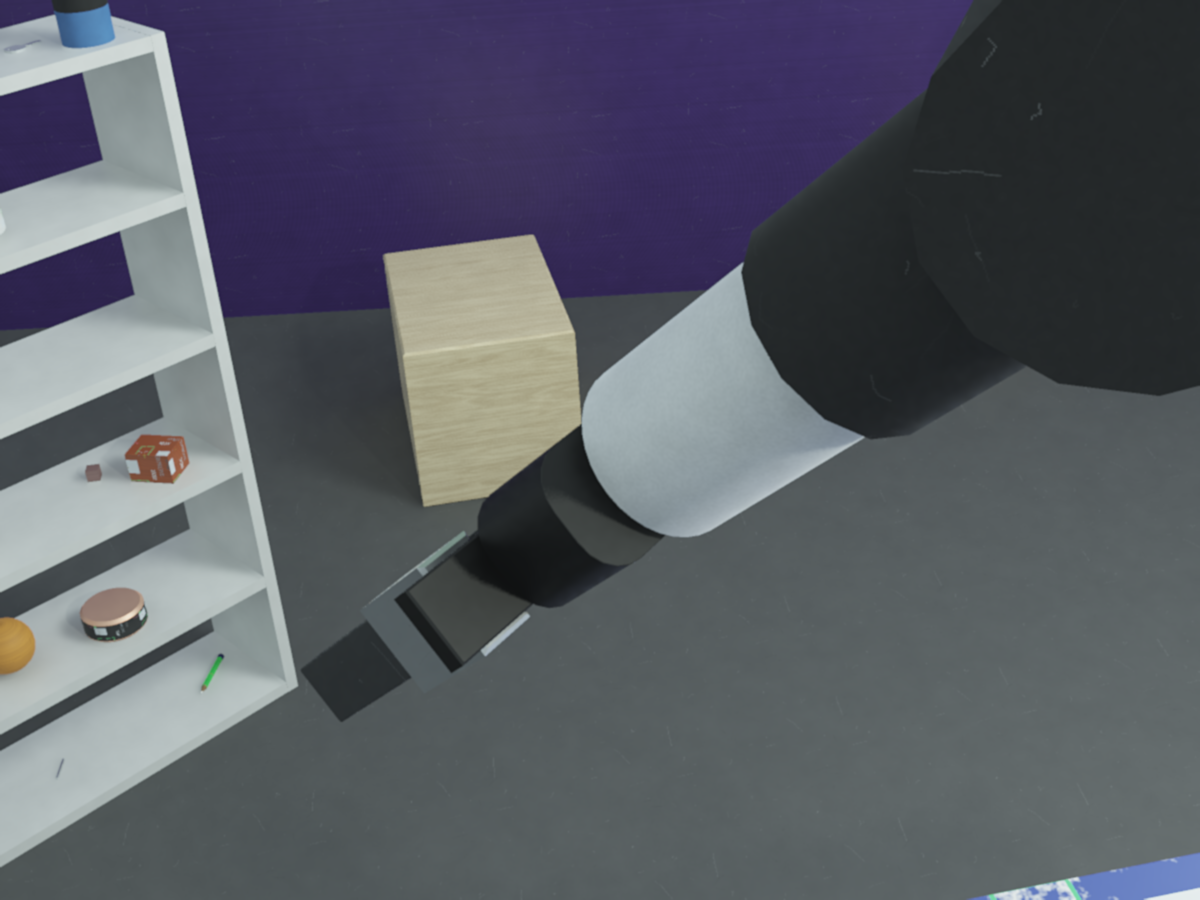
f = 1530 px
Who is nearer to the camera, the spot at pixel <1161, 120> or the spot at pixel <710, 264>?
Answer: The spot at pixel <1161, 120>
Give the depth of the spot at pixel <634, 560> relative to the camera. I need it in metres.
Answer: Approx. 0.314 m
From where this photo was taken, how far away is the spot at pixel <790, 305>, in metres?
Answer: Approx. 0.261 m
